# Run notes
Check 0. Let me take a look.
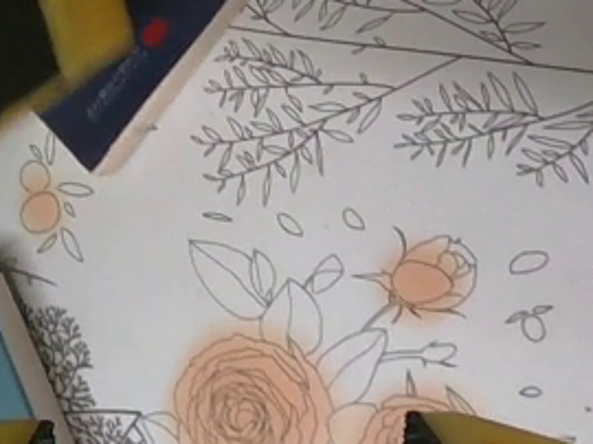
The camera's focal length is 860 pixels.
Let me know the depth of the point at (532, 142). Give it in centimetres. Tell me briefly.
Estimated at 19.2 cm.

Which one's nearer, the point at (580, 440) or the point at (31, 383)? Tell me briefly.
The point at (580, 440) is the nearer one.

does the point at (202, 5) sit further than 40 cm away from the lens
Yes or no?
no

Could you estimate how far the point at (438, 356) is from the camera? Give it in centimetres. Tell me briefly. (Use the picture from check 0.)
About 19.9 cm from the camera.

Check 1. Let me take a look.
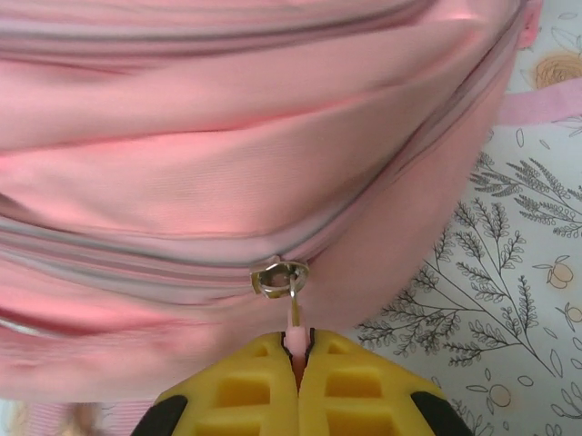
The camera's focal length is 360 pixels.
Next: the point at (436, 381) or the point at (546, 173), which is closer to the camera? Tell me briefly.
That's the point at (436, 381).

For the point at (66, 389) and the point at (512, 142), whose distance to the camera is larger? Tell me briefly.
The farther one is the point at (512, 142).

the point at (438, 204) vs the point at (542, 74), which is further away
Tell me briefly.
The point at (542, 74) lies farther out.

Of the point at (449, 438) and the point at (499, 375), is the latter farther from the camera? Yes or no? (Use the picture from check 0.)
yes

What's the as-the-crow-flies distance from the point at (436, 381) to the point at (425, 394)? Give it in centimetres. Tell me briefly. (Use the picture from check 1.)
Close to 11.6 cm.

